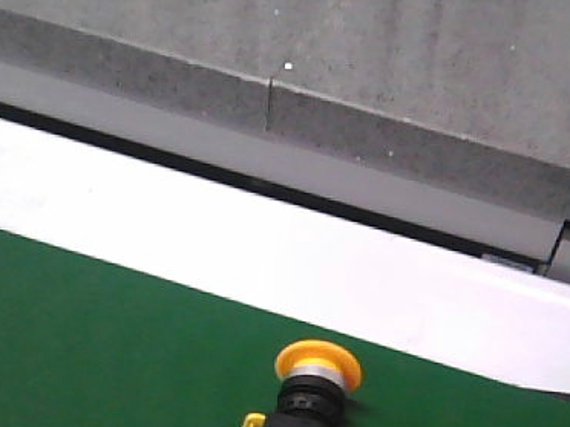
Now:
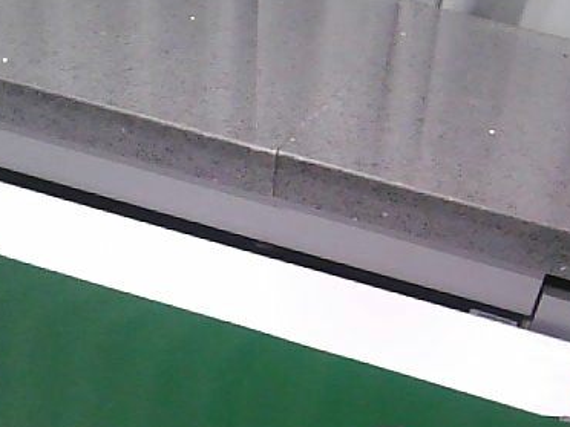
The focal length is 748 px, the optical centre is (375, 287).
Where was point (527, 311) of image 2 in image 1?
[544, 257]
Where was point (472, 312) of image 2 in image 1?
[484, 258]
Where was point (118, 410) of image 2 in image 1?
[93, 406]
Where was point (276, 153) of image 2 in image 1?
[270, 84]
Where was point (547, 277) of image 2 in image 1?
[567, 223]
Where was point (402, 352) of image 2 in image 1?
[408, 306]
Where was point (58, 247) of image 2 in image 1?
[38, 187]
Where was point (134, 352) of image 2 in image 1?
[111, 334]
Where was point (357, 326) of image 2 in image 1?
[360, 276]
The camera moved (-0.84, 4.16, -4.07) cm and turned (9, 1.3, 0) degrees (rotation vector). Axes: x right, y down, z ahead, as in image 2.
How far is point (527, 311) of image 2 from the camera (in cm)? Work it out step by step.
In image 1: (544, 257)
Lens distortion: small
Without the rotation = (544, 257) rotated by (-9, -1.3, 0) degrees = (527, 375)
Disparity in y = 375 - 311 = 64 px
Pixels from centre = 375 - 287 = 88 px
Depth = (focal length * move down - pixels from centre * move ahead) / disparity = (748 * 4.16 - 88 * (-4.07)) / 64 = (3111.68 - (-358.16)) / 64 = 3469.84 / 64 = 54.2 cm
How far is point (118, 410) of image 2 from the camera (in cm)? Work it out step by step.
In image 1: (93, 406)
Lens distortion: small
Without the rotation = (93, 406) rotated by (-9, -1.3, 0) degrees = (62, 532)
Disparity in y = 532 - 410 = 122 px
Pixels from centre = 532 - 287 = 245 px
Depth = (focal length * move down - pixels from centre * move ahead) / disparity = (748 * 4.16 - 245 * (-4.07)) / 122 = (3111.68 - (-997.15)) / 122 = 4108.83 / 122 = 33.7 cm
